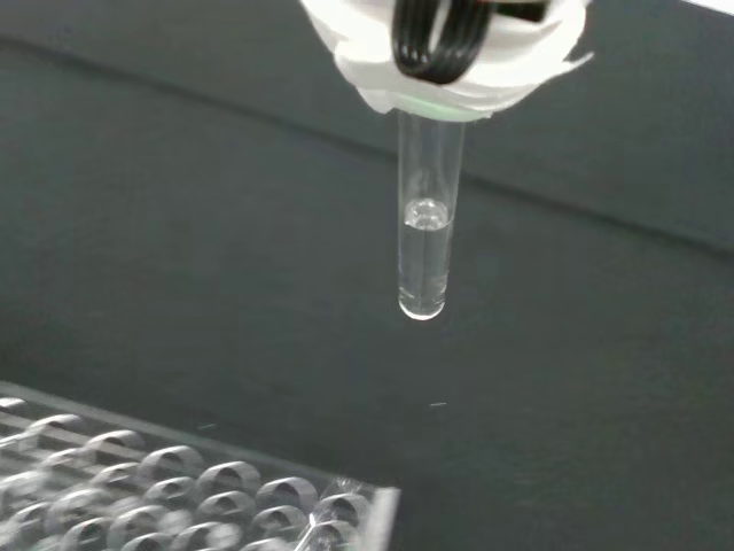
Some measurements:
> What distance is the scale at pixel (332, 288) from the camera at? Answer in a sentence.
I can't answer that: there isn't a scale in the photo.
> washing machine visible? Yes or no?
No
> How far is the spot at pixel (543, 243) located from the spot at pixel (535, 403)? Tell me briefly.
Approximately 130 mm.
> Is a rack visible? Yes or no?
Yes
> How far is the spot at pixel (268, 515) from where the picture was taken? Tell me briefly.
Roughly 345 mm.
